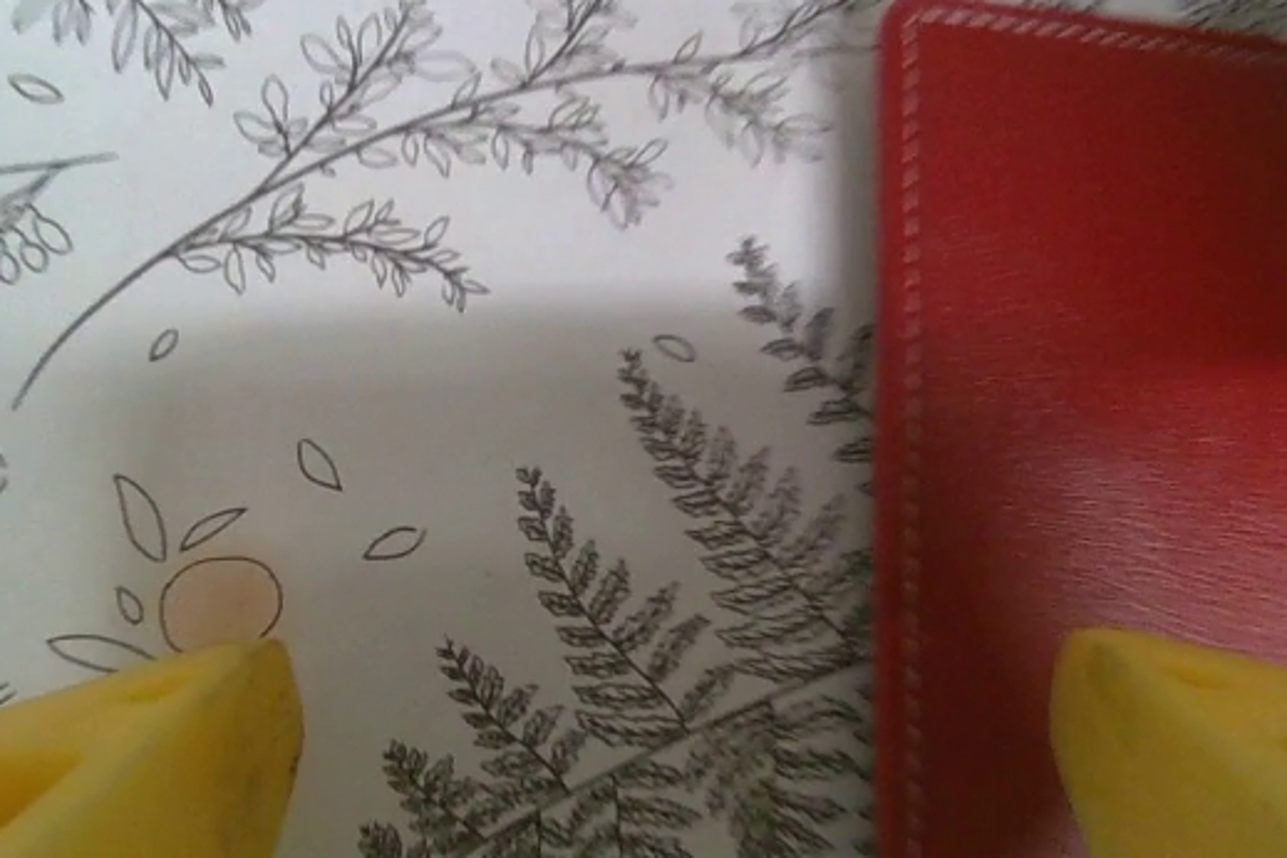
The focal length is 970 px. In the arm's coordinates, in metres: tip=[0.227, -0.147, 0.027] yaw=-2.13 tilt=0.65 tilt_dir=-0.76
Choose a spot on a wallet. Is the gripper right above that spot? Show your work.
Wallet: pixel (1114, 303)
Going straight down, the gripper lands at: (658, 651)
Offset right in the image ≈ 0.056 m
Offset up in the image ≈ 0.039 m
Image right, in the arm's axes = (cos(yaw), sin(yaw)) = (cos(-2.13), sin(-2.13)) = (-0.531, -0.848)
Image up, in the arm's axes = (-sin(yaw), cos(yaw)) = (0.848, -0.531)
Move = offset right * image right + offset up * image up = 0.056 * (-0.531, -0.848) + 0.039 * (0.848, -0.531) = (0.003, -0.068) m
New position = tip + move = (0.227, -0.147) + (0.003, -0.068) = (0.230, -0.215) m
Distance to move = sqrt(0.003^2 + (-0.068)^2) = 0.068 m
Lined up (within 0.02 m)? 0.068 >= 0.02, so no
